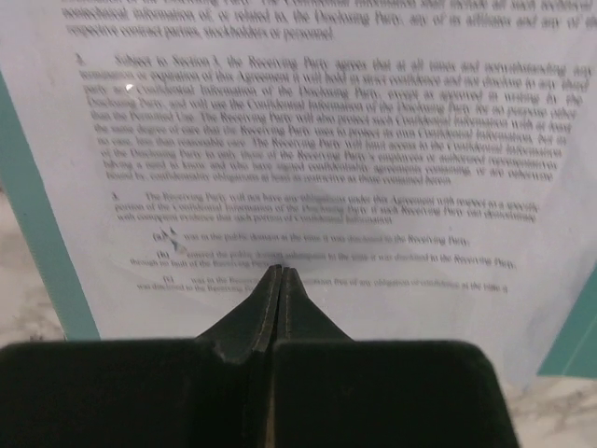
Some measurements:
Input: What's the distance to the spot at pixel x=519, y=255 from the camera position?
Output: about 152 millimeters
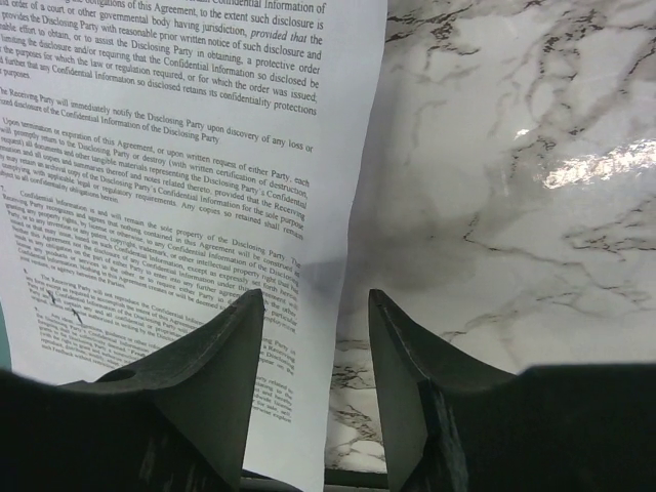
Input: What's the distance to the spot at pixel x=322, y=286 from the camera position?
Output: about 167 millimeters
